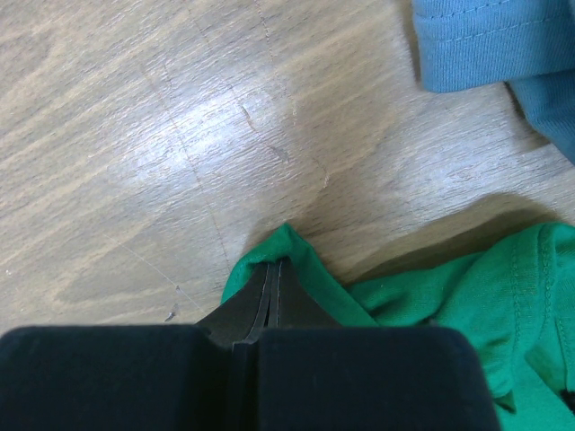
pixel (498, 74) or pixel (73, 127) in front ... pixel (498, 74)
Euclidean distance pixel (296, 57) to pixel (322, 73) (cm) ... 1
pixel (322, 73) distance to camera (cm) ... 12
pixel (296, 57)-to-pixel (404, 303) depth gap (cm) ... 3
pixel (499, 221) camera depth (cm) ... 13
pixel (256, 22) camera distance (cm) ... 11
